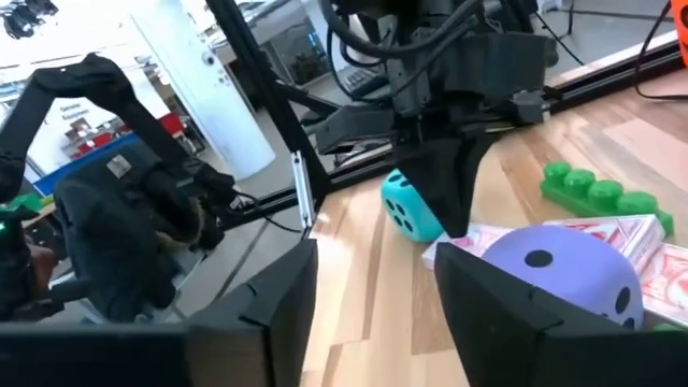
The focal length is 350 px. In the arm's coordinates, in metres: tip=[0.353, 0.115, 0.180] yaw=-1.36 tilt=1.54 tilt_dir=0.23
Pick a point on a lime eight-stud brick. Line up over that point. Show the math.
Lime eight-stud brick: pixel (593, 198)
Spot straight below the gripper: below the picture
Gap right in the picture ≈ 0.167 m
Gap up in the picture ≈ 0.204 m
Picture right, in the arm's axes = (cos(yaw), sin(yaw)) = (cos(-1.36), sin(-1.36)) = (0.209, -0.978)
Picture up, in the arm's axes = (-sin(yaw), cos(yaw)) = (0.978, 0.209)
Move = gap right × picture right + gap up × picture up = 0.167 × (0.209, -0.978) + 0.204 × (0.978, 0.209) = (0.234, -0.121) m
New position = tip + move = (0.353, 0.115) + (0.234, -0.121) = (0.587, -0.006) m
Length of the move = √(0.234² + (-0.121)²) = 0.263 m
Lined up before moving (within 0.02 m)? 0.263 ≥ 0.02, so no
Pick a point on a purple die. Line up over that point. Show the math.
Purple die: pixel (553, 256)
Spot straight below the gripper: below the picture
Gap right in the picture ≈ 0.083 m
Gap up in the picture ≈ 0.100 m
Picture right, in the arm's axes = (cos(yaw), sin(yaw)) = (cos(-1.36), sin(-1.36)) = (0.209, -0.978)
Picture up, in the arm's axes = (-sin(yaw), cos(yaw)) = (0.978, 0.209)
Move = gap right × picture right + gap up × picture up = 0.083 × (0.209, -0.978) + 0.100 × (0.978, 0.209) = (0.115, -0.060) m
New position = tip + move = (0.353, 0.115) + (0.115, -0.060) = (0.468, 0.055) m
Length of the move = √(0.115² + (-0.060)²) = 0.130 m
Lined up before moving (within 0.02 m)? 0.130 ≥ 0.02, so no
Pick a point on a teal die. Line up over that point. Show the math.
Teal die: pixel (410, 213)
Spot straight below the gripper: below the picture
Gap right in the picture ≈ 0.005 m
Gap up in the picture ≈ 0.272 m
Picture right, in the arm's axes = (cos(yaw), sin(yaw)) = (cos(-1.36), sin(-1.36)) = (0.209, -0.978)
Picture up, in the arm's axes = (-sin(yaw), cos(yaw)) = (0.978, 0.209)
Move = gap right × picture right + gap up × picture up = 0.005 × (0.209, -0.978) + 0.272 × (0.978, 0.209) = (0.267, 0.052) m
New position = tip + move = (0.353, 0.115) + (0.267, 0.052) = (0.620, 0.167) m
Length of the move = √(0.267² + 0.052²) = 0.272 m
Lined up before moving (within 0.02 m)? 0.272 ≥ 0.02, so no
